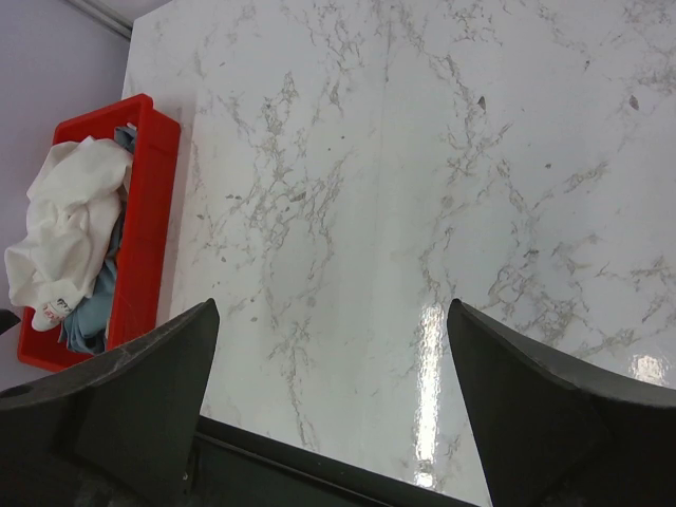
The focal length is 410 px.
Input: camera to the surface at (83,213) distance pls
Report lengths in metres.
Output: 0.583
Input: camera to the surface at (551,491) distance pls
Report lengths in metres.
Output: 0.079
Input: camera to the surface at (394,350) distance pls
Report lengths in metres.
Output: 0.429
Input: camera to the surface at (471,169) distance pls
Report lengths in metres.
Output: 0.413
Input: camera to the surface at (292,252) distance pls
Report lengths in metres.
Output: 0.520
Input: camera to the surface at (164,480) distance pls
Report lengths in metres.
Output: 0.104
